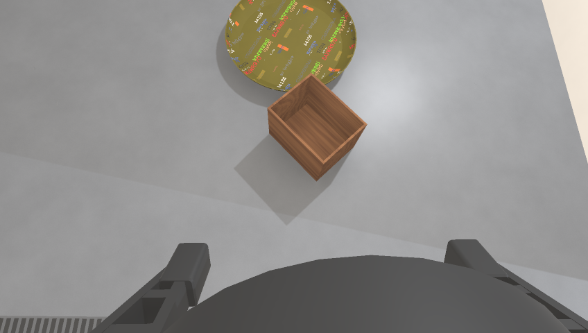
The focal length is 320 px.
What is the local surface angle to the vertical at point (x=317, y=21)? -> 90°.
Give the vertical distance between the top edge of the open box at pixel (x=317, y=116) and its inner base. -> 5.5 centimetres.
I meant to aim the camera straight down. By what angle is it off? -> 18°.
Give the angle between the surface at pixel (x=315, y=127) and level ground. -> 0°.
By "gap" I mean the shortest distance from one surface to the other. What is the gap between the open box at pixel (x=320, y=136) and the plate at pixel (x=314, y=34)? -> 0.4 centimetres.
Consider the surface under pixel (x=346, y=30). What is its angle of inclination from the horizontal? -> 43°.
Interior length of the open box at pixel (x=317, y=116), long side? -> 6.9 centimetres.
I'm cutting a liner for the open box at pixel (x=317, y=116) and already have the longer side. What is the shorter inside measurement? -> 5.2 centimetres.
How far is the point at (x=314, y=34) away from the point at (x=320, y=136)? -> 13.1 centimetres.
